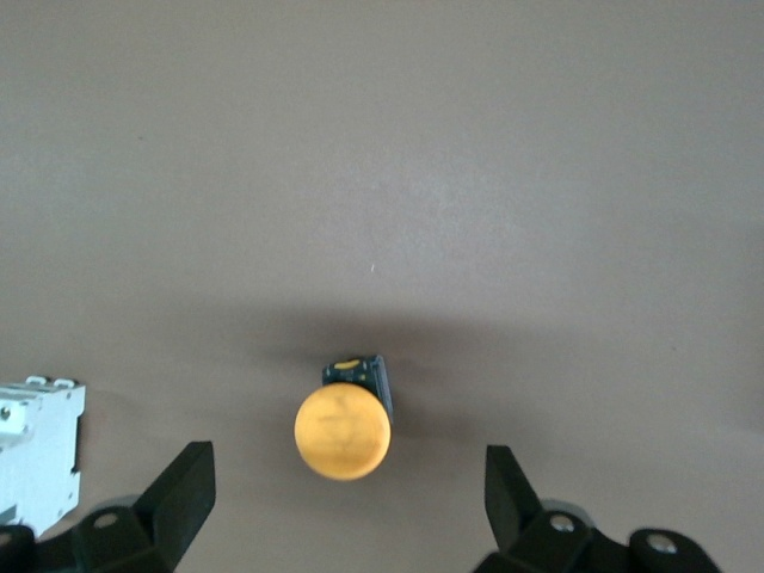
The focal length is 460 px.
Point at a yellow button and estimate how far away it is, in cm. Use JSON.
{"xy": [340, 424], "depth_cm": 18.4}
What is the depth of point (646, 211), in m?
0.251
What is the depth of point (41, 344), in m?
0.271
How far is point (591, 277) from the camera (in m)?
0.254
